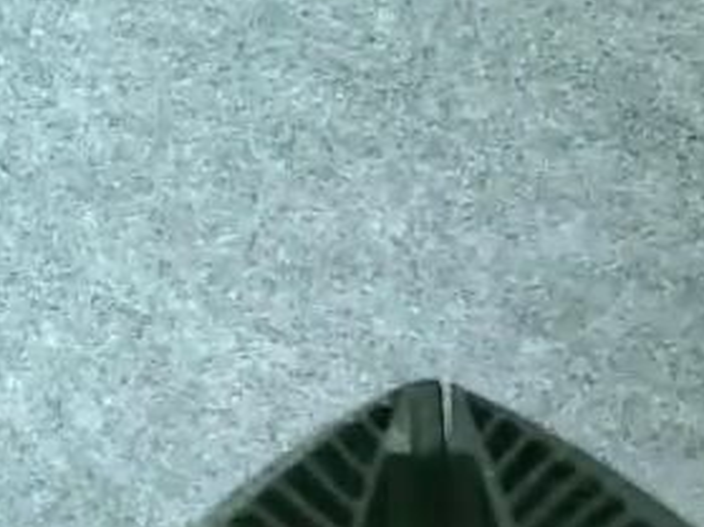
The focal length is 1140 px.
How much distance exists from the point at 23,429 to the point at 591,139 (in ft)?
0.56

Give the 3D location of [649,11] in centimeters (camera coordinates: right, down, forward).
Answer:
(7.7, -6.6, 28.8)

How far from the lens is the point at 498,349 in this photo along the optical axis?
0.29 meters

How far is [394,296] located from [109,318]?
79 mm

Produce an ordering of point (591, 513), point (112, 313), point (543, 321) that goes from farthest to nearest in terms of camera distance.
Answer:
point (112, 313)
point (543, 321)
point (591, 513)

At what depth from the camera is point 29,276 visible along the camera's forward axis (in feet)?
1.08

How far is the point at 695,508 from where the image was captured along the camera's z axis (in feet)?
0.90

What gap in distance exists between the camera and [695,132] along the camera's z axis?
0.28 m

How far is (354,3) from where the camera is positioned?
31.1 cm

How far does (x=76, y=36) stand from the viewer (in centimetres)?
33.2

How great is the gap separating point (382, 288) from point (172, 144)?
0.07 metres

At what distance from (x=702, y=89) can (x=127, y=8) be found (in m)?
0.16

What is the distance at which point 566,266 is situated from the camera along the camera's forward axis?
28.9 centimetres

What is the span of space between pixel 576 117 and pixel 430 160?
4.0cm

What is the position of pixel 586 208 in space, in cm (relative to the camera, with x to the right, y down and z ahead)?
(6.0, -1.4, 28.8)

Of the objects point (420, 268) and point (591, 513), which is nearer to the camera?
point (591, 513)

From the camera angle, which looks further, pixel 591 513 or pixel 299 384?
pixel 299 384

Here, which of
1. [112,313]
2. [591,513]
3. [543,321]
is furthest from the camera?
[112,313]

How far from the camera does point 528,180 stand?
0.29m

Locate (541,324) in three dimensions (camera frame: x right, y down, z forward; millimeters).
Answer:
(48, 16, 289)

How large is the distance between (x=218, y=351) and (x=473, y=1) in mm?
116

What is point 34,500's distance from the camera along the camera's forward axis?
1.052ft
